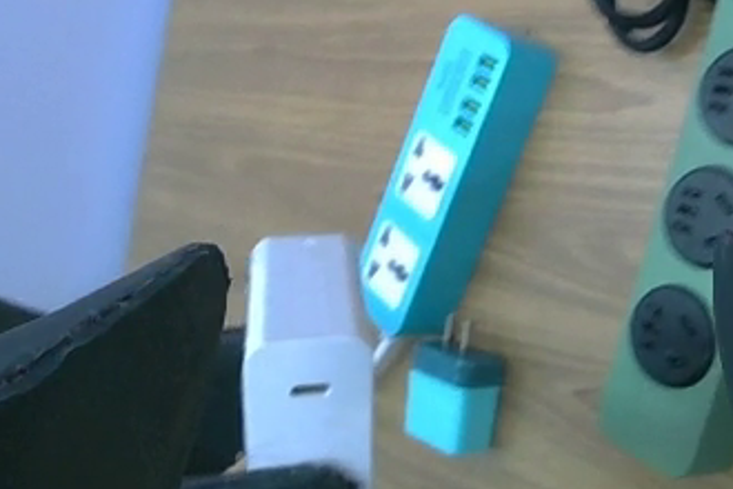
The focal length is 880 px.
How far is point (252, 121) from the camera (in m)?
0.62
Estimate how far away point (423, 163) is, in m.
0.43
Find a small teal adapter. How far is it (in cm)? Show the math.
Pixel: (454, 394)
Edge pixels: (442, 451), (467, 324)
Size in the image = √((467 - 442)² + (451 - 324)²) = 129 px
True size ≈ 6.1 cm
Depth = focal length × true size / size in the image = 880 × 6.1 / 129 = 41.6 cm
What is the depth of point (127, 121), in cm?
80.6
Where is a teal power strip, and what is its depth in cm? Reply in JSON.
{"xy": [449, 161], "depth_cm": 41.4}
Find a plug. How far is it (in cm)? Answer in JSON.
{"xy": [307, 372], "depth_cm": 19.8}
